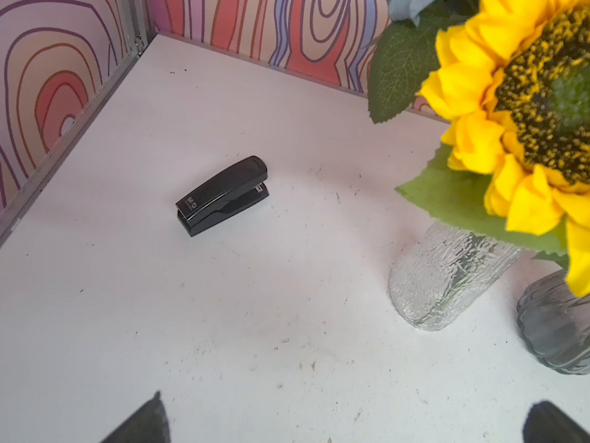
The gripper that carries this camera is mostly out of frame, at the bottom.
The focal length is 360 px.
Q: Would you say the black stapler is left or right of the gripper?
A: left
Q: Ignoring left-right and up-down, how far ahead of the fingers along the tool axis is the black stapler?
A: 29.4 cm
